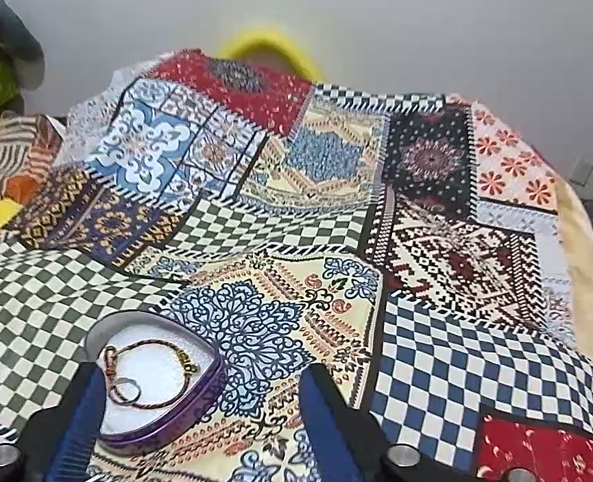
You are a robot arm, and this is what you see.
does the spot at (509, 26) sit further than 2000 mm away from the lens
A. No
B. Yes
A. No
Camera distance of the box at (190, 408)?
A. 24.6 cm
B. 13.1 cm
A. 24.6 cm
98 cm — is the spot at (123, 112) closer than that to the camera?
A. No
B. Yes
B. Yes
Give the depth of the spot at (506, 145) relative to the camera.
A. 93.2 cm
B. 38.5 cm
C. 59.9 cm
C. 59.9 cm
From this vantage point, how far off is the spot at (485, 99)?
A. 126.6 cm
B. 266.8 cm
A. 126.6 cm
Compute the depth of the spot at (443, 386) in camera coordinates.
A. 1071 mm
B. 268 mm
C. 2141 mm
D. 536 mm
B. 268 mm
